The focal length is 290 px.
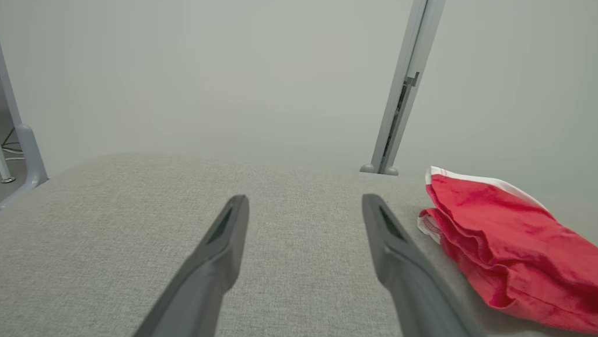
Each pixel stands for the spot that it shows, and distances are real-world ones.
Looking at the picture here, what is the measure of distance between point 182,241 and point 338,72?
0.589 meters

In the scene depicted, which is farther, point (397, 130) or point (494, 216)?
point (397, 130)

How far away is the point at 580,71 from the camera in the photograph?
2.276 feet

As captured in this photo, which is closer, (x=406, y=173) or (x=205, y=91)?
(x=205, y=91)

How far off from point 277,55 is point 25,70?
2.138 feet

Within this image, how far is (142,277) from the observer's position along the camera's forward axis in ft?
0.760

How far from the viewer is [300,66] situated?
2.372 ft

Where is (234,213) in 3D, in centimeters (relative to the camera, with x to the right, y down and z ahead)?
(-2.1, 1.5, 9.3)

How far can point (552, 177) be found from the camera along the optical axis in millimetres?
836

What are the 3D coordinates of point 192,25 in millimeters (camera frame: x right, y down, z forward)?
(-249, -333, 690)

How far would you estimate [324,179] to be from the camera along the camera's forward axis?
0.431 m

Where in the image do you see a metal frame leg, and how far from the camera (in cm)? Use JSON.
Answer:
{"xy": [26, 146], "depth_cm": 82.4}

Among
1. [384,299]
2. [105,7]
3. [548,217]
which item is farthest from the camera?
[105,7]

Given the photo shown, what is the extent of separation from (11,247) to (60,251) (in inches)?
1.91

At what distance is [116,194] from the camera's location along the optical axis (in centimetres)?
34.1

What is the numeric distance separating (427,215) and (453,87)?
0.547 metres

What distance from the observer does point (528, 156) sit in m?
0.808

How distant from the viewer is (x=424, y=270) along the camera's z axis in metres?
0.069
